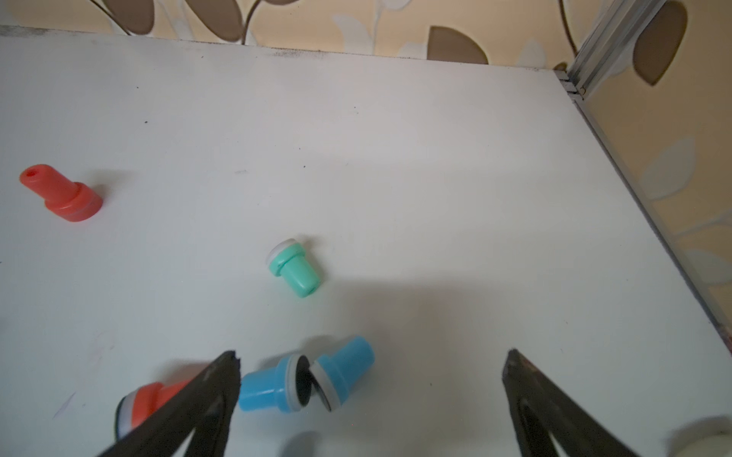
Input: What's the camera depth reading for the red stamp near (143, 403) in centimetres? Round it.
Output: 12
Input: Can you see whether the green stamp near (294, 269) or the blue stamp near (269, 390) is farther from the camera?
Output: green stamp
Input: Depth check: which is nearer the camera, the spot at (602, 412) or the spot at (533, 18)?
Output: spot at (602, 412)
Input: Less than 10 cm from the camera: is that where the spot at (551, 243) is?
Output: no
Input: Which is further into the scene, the spot at (302, 348) or the spot at (299, 76)?
Output: spot at (299, 76)
Input: How much distance separates the camera from the spot at (586, 32) in centimetres? Round it.
Output: 35
Input: Need depth of the spot at (97, 440) from the camera. Answer in centimetres. Round it.
Output: 13
Input: Measure the green stamp near (294, 269) to the blue stamp near (269, 390), straight line. Answer in centimetres. Round it.
Output: 6
